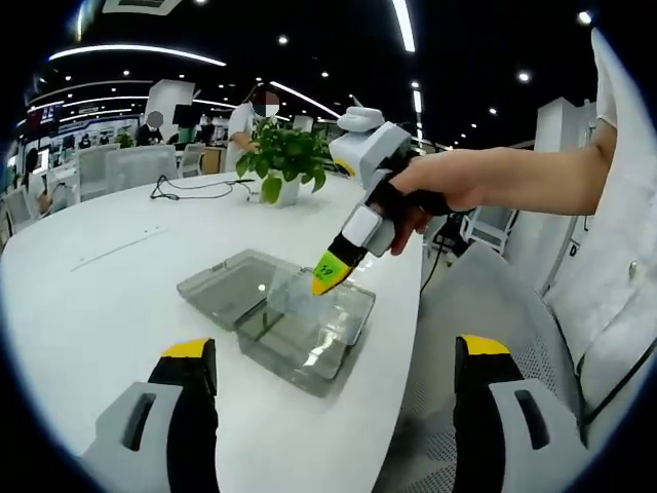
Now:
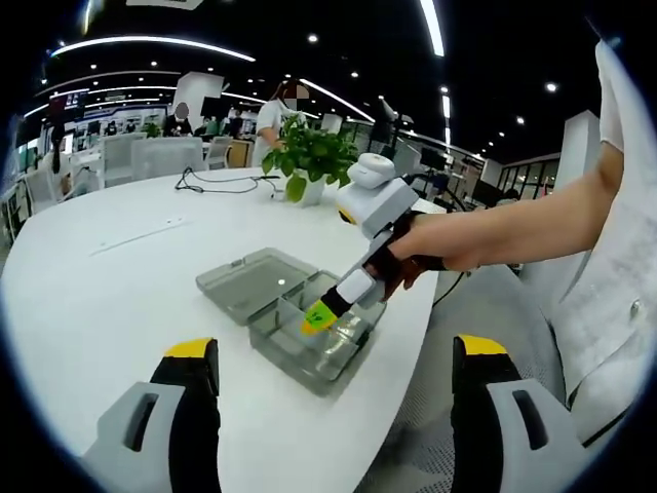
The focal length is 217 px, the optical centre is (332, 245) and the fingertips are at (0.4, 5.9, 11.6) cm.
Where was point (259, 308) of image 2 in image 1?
[245, 311]
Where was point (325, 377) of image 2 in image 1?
[322, 376]
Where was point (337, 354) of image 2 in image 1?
[331, 352]
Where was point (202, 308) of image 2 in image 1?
[186, 315]
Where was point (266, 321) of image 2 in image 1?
[254, 324]
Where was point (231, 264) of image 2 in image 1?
[212, 269]
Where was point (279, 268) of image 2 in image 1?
[261, 270]
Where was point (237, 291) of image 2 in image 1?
[221, 295]
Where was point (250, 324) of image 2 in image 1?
[238, 328]
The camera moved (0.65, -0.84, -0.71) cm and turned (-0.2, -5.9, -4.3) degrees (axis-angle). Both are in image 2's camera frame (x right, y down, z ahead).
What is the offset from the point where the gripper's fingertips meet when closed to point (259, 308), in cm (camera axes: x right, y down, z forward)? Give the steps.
Match in image 1: (245, 311)
Lens distortion: small
Corrected for the turn = (245, 311) rotated by (0.2, 5.9, 4.3) degrees = (266, 302)
Shift in x = 266 - 259 = 7 px, too small to triangulate
Depth ~ 25.2 cm
Right of the camera ~ -9.2 cm
Down from the camera ~ 7.9 cm
From the fingertips = (right, down, depth) - fingertips = (-9.2, 7.9, 25.2) - (0.4, 5.9, 11.6) = (-9.6, 2.0, 13.6) cm
Would the fingertips close on that exact spot? no
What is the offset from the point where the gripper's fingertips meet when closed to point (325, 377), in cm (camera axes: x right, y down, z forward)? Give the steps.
Match in image 1: (322, 376)
Lens distortion: too large to triangulate
Depth ~ 17.5 cm
Right of the camera ~ -0.6 cm
Down from the camera ~ 12.3 cm
From the fingertips = (right, down, depth) - fingertips = (-0.6, 12.3, 17.5) - (0.4, 5.9, 11.6) = (-1.0, 6.4, 5.9) cm
Would the fingertips close on that exact spot? no
